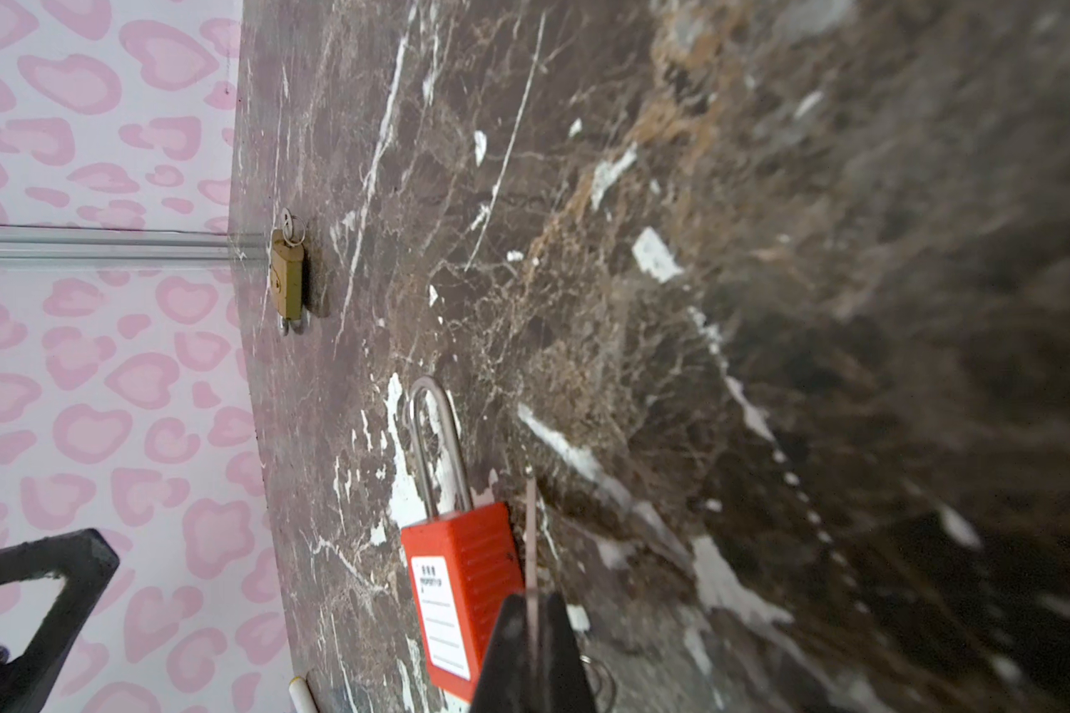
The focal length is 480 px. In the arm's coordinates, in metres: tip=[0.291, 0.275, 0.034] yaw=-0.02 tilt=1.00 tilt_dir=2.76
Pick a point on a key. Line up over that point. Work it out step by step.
Key: pixel (531, 535)
Going straight down, the gripper lands at: (611, 578)
Error right in the picture: about -0.018 m
Error up in the picture: about 0.005 m
Picture right, in the arm's axes = (cos(yaw), sin(yaw)) = (cos(-0.02), sin(-0.02)) = (1.000, -0.020)
Picture up, in the arm's axes = (-sin(yaw), cos(yaw)) = (0.020, 1.000)
Move = error right * picture right + error up * picture up = -0.018 * (1.000, -0.020) + 0.005 * (0.020, 1.000) = (-0.018, 0.005) m
Goal = tip + move = (0.291, 0.275) + (-0.018, 0.005) = (0.273, 0.280) m
Distance to move = sqrt((-0.018)^2 + 0.005^2) = 0.019 m
Already lined up (within 0.02 m)? 0.019 < 0.02, so yes
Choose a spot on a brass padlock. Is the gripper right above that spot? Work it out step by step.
Brass padlock: pixel (287, 278)
Going straight down, the gripper lands at: (611, 578)
Error right in the picture: about -0.261 m
Error up in the picture: about 0.058 m
Picture right, in the arm's axes = (cos(yaw), sin(yaw)) = (cos(-0.02), sin(-0.02)) = (1.000, -0.020)
Picture up, in the arm's axes = (-sin(yaw), cos(yaw)) = (0.020, 1.000)
Move = error right * picture right + error up * picture up = -0.261 * (1.000, -0.020) + 0.058 * (0.020, 1.000) = (-0.260, 0.063) m
Goal = tip + move = (0.291, 0.275) + (-0.260, 0.063) = (0.031, 0.338) m
Distance to move = sqrt((-0.260)^2 + 0.063^2) = 0.268 m
Lined up (within 0.02 m)? 0.268 >= 0.02, so no
